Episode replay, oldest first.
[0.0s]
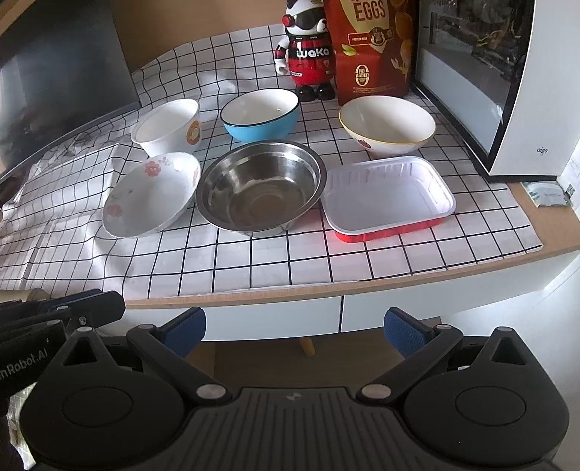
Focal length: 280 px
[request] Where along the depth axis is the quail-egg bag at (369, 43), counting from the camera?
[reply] About 41.9 cm.
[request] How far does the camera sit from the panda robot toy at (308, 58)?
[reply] About 48.4 cm.
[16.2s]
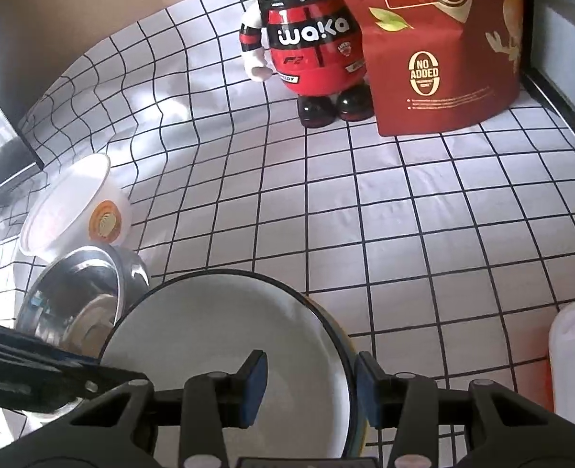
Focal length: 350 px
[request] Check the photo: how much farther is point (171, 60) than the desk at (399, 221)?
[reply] About 15.1 cm.
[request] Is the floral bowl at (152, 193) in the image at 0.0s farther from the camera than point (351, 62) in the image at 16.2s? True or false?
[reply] True.
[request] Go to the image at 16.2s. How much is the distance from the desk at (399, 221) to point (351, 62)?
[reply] About 16.6 cm.
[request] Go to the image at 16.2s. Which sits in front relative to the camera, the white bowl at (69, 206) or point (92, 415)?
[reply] Point (92, 415).
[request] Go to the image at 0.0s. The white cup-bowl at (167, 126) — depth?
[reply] About 51.5 cm.
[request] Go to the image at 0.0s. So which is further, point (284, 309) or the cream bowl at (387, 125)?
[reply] The cream bowl at (387, 125).
